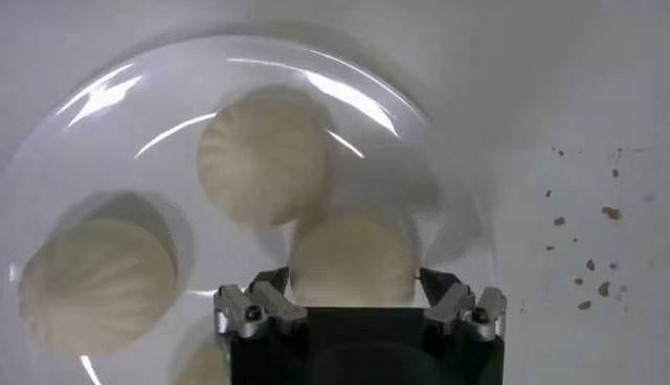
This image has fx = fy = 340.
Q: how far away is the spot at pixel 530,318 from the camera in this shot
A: Around 24.9 cm.
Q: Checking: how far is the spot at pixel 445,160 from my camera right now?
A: Around 22.1 cm.
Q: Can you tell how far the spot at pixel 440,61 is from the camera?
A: Around 24.6 cm.
